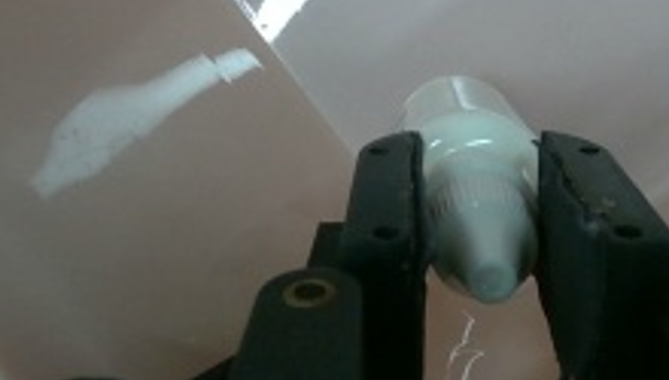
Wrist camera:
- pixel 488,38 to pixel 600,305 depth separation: 96 mm.
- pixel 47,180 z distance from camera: 83 mm.
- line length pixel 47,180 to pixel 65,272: 12 mm.
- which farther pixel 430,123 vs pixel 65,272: Pixel 430,123.
